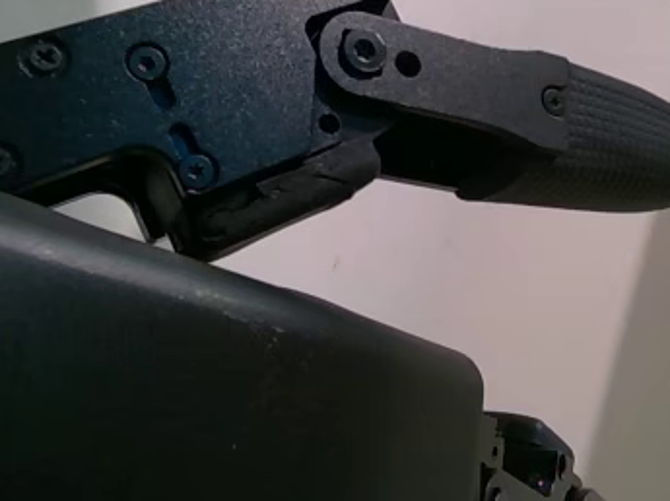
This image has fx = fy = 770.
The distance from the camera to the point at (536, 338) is 0.839 meters.
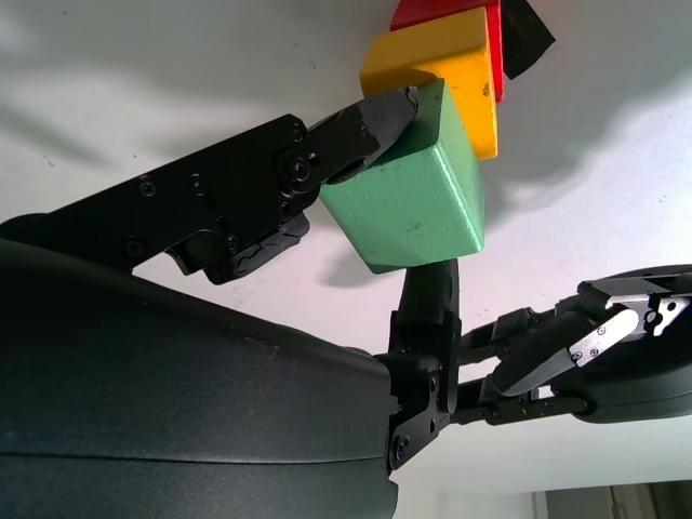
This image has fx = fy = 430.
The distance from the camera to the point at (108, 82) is 0.307 meters.
